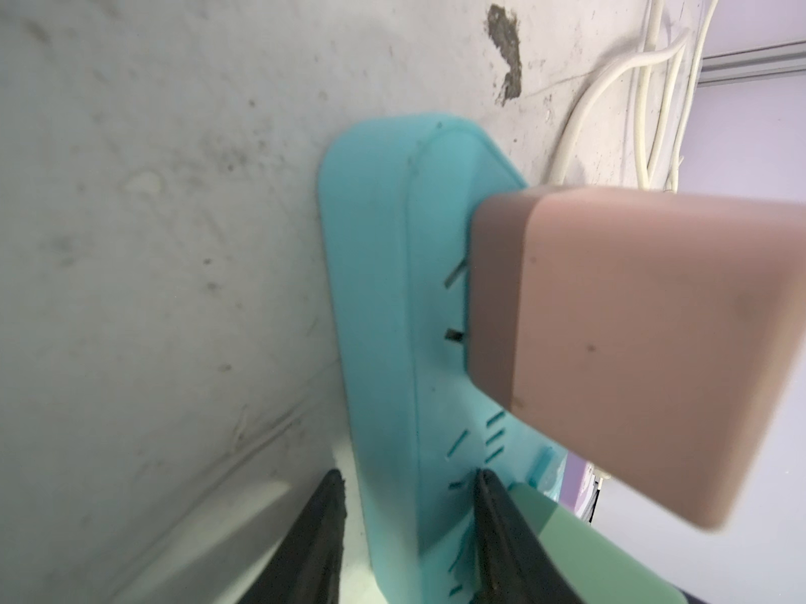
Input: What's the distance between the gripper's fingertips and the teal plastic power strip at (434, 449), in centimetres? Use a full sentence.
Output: Right now, the teal plastic power strip at (434, 449) is 2.4 centimetres from the gripper tips.
